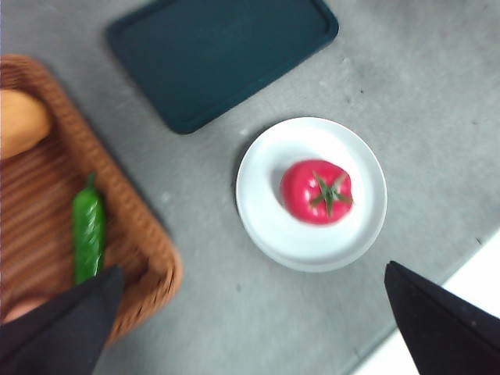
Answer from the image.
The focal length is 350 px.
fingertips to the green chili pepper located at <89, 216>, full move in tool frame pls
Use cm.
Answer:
Left by 17.0 cm; down by 8.3 cm; forward by 22.3 cm.
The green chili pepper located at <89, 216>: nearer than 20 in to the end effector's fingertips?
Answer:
Yep.
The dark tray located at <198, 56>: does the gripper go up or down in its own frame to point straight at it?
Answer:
Up.
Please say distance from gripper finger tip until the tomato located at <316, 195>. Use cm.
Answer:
26.2 cm.
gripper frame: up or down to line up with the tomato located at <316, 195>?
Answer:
Down.
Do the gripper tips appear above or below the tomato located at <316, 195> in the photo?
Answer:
Below.
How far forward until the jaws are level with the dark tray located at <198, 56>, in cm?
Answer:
37.2 cm.
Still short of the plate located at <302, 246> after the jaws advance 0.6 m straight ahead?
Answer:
Nope.
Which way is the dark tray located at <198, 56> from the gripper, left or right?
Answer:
Left.
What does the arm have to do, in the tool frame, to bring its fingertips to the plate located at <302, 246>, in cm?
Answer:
Right by 5.6 cm; down by 14.5 cm; forward by 27.1 cm.
